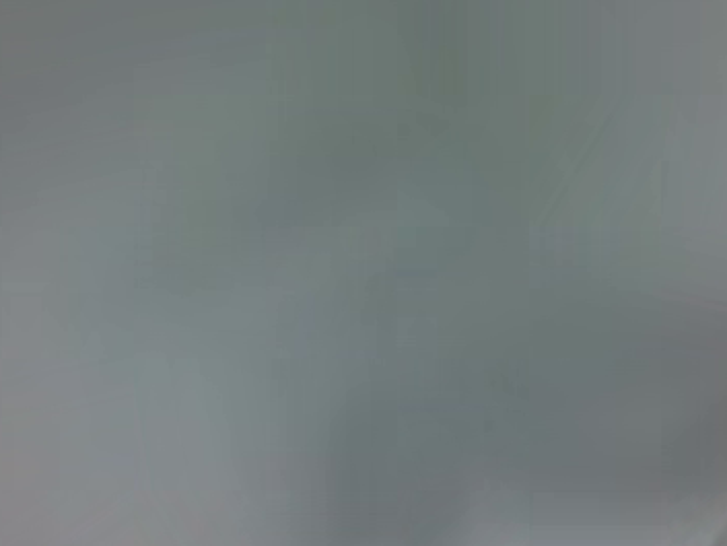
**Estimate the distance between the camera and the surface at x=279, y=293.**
23.3 cm

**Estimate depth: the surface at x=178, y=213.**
23.6 cm

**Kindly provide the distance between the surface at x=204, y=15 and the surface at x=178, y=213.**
3.8 cm

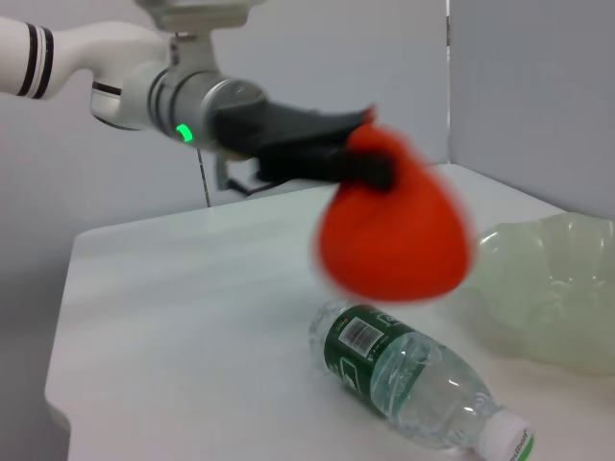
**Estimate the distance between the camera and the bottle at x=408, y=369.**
37.6 cm

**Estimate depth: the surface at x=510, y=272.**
55.1 cm

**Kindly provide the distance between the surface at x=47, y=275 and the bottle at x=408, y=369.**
63.8 cm

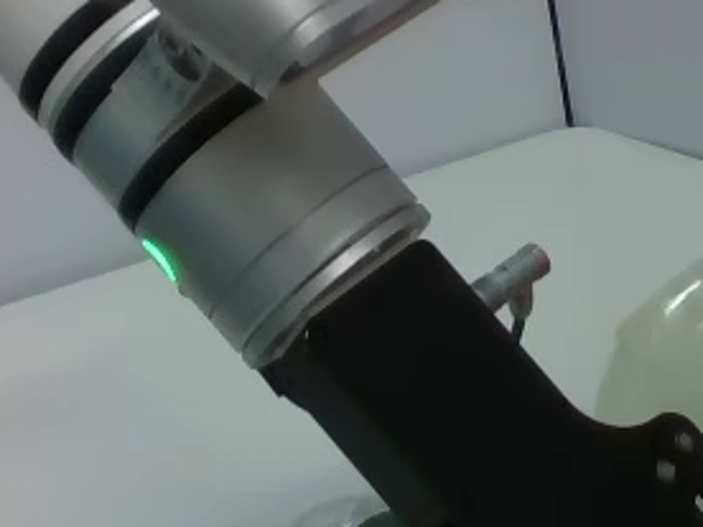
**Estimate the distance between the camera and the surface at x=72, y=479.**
65.9 cm

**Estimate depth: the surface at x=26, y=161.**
87.9 cm

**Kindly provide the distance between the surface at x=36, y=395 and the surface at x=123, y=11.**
43.7 cm

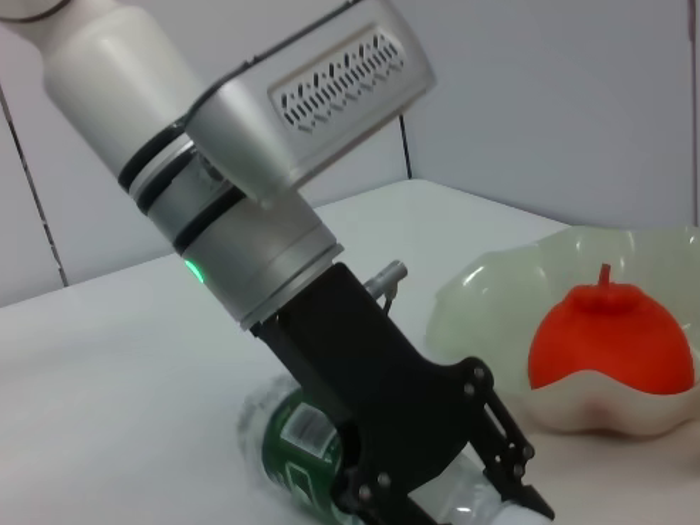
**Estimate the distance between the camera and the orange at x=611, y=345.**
46.4 cm

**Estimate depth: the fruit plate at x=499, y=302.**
58.6 cm

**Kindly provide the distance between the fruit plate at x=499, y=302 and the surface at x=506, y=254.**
3.8 cm

